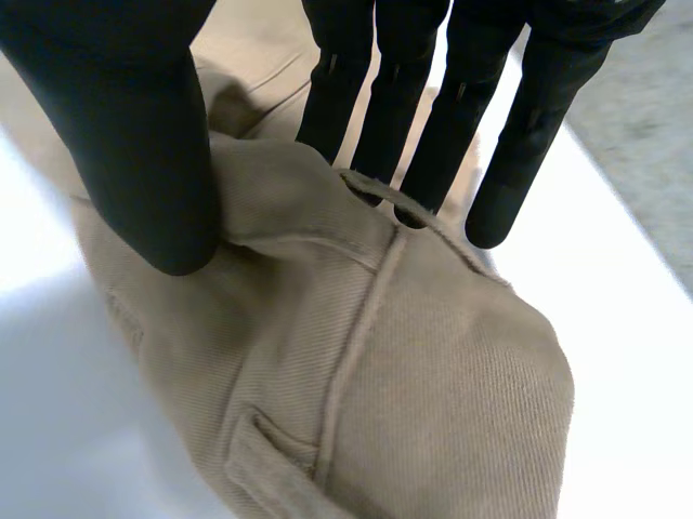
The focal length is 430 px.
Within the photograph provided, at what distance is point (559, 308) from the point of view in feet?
1.394

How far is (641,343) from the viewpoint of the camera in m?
0.464

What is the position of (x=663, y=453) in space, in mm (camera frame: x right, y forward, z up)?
(330, 435, -204)

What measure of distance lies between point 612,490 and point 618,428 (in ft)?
0.190

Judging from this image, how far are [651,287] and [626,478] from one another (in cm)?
23.4

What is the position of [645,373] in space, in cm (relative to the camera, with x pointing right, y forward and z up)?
(32.4, 45.1, -12.6)

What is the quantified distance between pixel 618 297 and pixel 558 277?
0.096 m

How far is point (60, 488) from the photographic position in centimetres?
20.1

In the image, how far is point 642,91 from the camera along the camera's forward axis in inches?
21.75

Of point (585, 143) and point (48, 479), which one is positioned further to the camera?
point (585, 143)

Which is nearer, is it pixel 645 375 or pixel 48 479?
pixel 48 479

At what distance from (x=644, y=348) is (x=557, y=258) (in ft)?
0.477

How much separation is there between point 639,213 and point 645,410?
0.946ft

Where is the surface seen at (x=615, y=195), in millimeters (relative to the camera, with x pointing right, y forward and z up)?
(390, 605, 87)

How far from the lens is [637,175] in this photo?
1.913 feet

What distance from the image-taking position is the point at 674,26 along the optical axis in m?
0.514

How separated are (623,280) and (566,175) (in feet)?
0.459

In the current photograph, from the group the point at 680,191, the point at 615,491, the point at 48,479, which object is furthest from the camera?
the point at 680,191

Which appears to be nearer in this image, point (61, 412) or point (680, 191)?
point (61, 412)

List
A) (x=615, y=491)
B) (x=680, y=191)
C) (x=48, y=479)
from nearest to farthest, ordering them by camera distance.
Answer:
(x=48, y=479)
(x=615, y=491)
(x=680, y=191)

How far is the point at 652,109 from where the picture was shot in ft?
1.808

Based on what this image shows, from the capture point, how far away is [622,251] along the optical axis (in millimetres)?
512

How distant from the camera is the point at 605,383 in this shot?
42.2 centimetres
